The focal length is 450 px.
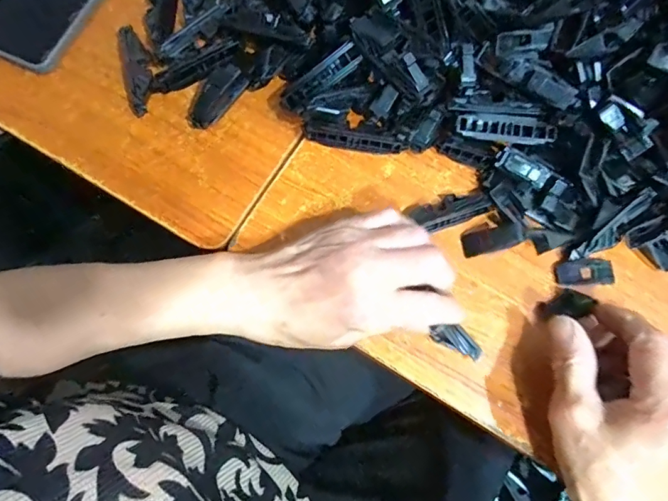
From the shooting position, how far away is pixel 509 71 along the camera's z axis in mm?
323

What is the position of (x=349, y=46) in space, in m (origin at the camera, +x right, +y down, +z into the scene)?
(0.011, -0.152, 0.333)

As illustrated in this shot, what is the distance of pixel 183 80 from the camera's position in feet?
1.21

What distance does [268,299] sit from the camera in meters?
0.28

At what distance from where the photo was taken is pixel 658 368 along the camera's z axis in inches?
9.77

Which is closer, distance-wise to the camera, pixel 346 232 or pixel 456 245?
pixel 346 232

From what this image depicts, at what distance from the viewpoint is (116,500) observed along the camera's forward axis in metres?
0.22

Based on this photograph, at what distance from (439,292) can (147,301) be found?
0.19 meters

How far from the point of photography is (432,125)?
0.34m

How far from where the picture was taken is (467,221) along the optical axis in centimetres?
34.4

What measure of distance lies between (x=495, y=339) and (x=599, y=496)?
10.9 centimetres

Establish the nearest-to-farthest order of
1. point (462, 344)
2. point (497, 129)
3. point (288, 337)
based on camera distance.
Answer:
point (288, 337) → point (462, 344) → point (497, 129)

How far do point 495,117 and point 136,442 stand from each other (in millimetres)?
325

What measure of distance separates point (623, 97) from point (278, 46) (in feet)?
0.84

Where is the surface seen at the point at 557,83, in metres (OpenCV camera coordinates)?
(0.159, -0.119, 0.320)

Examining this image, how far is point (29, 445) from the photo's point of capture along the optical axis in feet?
0.71

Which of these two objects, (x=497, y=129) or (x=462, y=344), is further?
(x=497, y=129)

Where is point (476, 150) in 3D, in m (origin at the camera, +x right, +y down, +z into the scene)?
(0.111, -0.078, 0.349)

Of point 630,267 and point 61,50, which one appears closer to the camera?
point 630,267

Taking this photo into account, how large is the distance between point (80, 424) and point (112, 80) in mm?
271

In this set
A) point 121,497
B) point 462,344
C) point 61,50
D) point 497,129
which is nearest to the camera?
point 121,497

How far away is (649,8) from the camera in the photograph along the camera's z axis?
0.981ft

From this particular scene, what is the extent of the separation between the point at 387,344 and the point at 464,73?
0.662 ft
